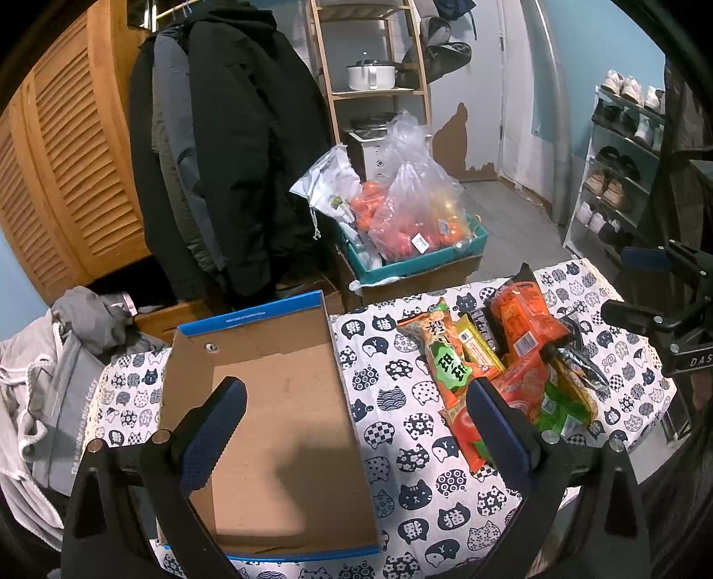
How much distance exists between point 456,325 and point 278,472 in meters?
0.336

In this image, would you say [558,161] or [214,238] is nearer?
[214,238]

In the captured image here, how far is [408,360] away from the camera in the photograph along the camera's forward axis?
1.292 ft

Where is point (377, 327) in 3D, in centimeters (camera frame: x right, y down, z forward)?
(3.5, 4.2, 43.0)

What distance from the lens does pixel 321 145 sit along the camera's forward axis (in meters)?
0.583

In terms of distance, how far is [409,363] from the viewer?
390 millimetres

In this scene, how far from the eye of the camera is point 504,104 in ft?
4.251

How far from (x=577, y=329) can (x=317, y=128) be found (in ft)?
2.310

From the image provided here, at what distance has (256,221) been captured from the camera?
556 millimetres

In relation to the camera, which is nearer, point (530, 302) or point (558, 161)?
point (530, 302)

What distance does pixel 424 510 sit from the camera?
236mm

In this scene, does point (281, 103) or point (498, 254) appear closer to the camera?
point (281, 103)

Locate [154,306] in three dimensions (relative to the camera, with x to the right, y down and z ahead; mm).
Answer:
(-724, 21, 794)

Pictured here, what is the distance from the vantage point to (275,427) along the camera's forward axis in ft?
1.117

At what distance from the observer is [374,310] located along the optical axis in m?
0.454

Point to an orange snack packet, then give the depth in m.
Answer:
(448, 356), 0.338 m

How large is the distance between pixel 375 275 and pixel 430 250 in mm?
139

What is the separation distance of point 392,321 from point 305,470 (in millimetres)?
263

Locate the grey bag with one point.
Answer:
(67, 428)
